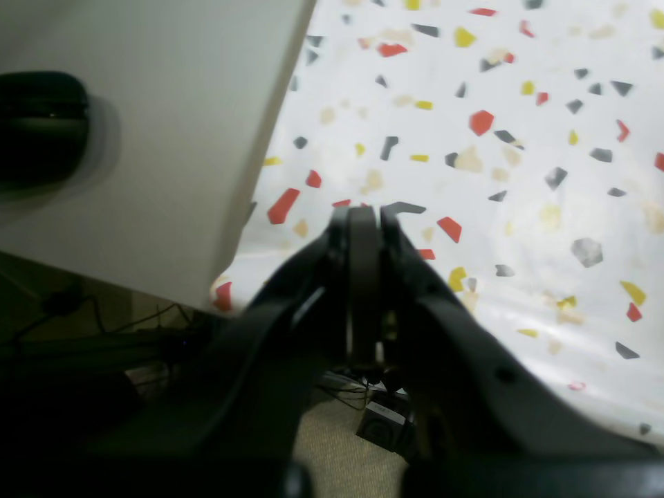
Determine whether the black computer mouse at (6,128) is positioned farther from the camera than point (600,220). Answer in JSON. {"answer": true}
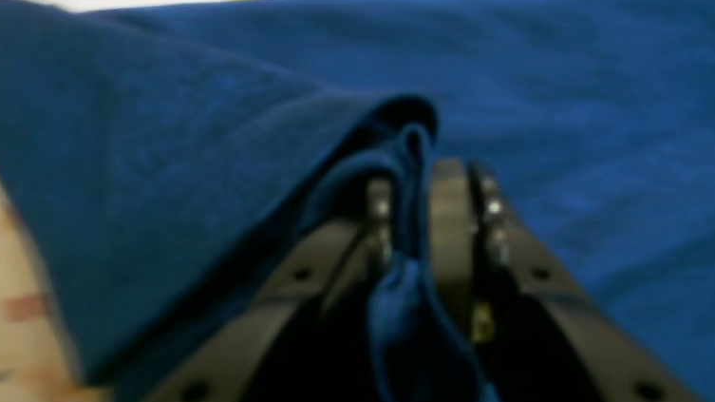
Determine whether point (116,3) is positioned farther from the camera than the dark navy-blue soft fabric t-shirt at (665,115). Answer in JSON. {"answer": true}
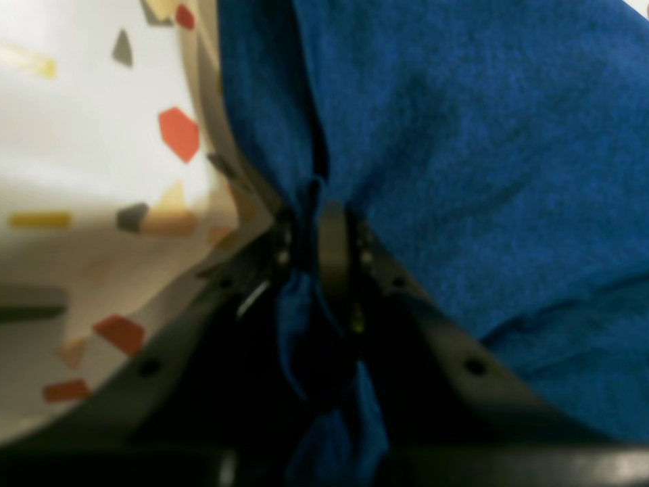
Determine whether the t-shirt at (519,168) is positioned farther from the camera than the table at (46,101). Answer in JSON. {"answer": true}
